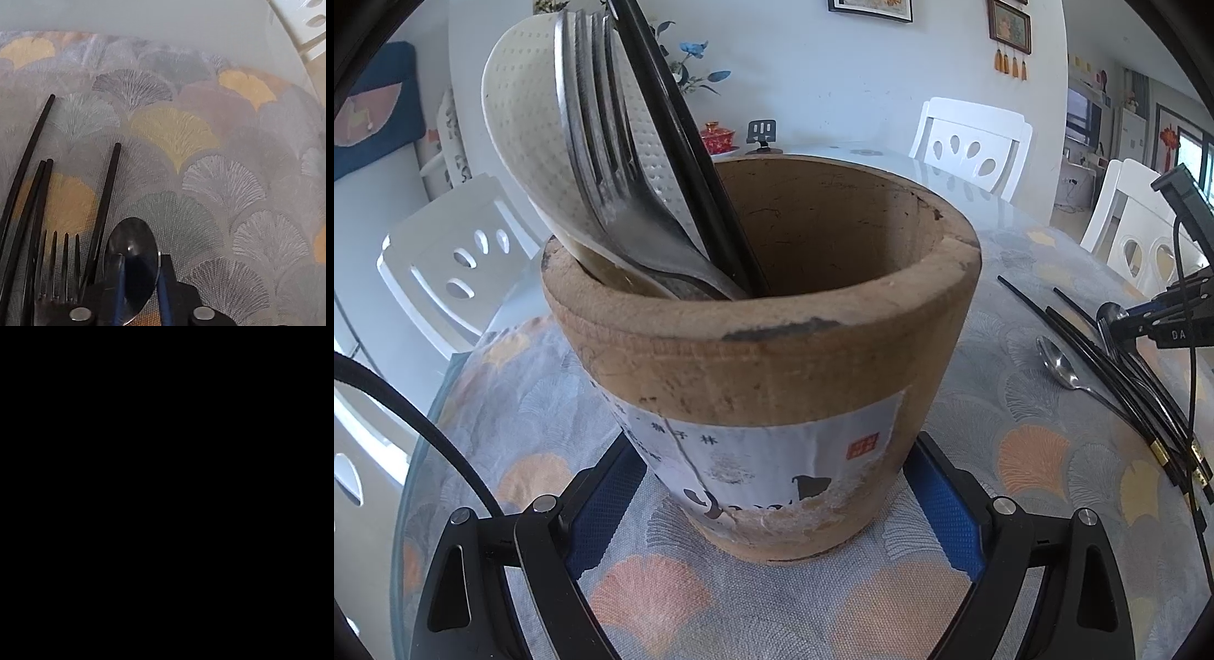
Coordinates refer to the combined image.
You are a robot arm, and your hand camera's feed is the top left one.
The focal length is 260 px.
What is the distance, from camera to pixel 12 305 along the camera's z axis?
0.323 feet

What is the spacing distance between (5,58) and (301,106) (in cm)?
27.1

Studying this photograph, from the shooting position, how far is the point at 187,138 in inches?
6.79

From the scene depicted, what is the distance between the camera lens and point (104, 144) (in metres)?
0.158

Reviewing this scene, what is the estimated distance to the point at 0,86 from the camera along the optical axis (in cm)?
16.7

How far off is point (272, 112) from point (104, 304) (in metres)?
0.194

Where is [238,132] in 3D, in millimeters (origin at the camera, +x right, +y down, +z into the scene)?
(55, -23, 185)

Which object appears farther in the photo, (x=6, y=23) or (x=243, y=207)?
(x=6, y=23)

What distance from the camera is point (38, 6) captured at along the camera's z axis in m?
0.255

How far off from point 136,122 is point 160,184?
0.047 m

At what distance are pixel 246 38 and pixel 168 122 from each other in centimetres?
20.4

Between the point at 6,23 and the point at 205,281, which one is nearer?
the point at 205,281

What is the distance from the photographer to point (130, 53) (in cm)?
20.7

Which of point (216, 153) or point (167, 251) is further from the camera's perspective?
point (216, 153)

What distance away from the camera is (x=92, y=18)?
0.248 m

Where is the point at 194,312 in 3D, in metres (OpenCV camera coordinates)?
(0.011, 0.046, 0.072)

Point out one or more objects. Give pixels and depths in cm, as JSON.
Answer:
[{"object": "large spoon", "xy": [133, 266], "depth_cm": 10.3}]

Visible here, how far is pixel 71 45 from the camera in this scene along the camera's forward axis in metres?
0.201
